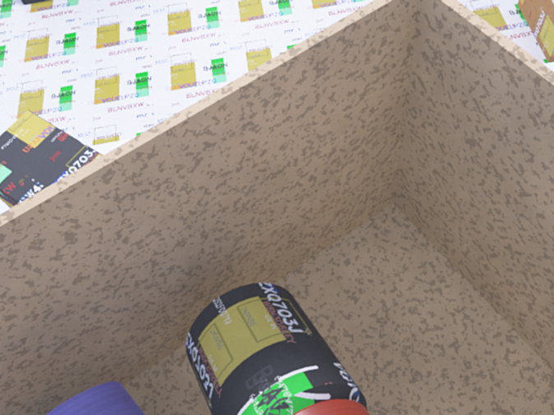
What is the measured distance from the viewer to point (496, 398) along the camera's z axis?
15.06 inches

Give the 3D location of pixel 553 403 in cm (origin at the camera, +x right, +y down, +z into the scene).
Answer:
(18.6, 13.2, 37.7)

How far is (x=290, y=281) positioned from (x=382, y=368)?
9.6 cm

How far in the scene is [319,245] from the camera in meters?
0.442

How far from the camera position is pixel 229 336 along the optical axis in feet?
0.948

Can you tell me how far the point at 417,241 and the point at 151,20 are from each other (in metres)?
1.377

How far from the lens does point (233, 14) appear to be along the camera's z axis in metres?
1.591

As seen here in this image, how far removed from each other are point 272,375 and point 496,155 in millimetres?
167

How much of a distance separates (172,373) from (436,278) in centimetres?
21.0

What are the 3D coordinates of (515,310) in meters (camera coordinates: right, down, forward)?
(0.164, 0.070, 0.385)

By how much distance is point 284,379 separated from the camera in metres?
0.260

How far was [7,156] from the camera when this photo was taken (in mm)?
449

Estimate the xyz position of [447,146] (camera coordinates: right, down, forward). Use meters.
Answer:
(0.104, -0.037, 0.344)

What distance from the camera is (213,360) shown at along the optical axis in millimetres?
288

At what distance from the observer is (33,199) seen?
0.794 feet

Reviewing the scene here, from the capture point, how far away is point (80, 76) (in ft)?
5.044

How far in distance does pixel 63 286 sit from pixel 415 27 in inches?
9.06
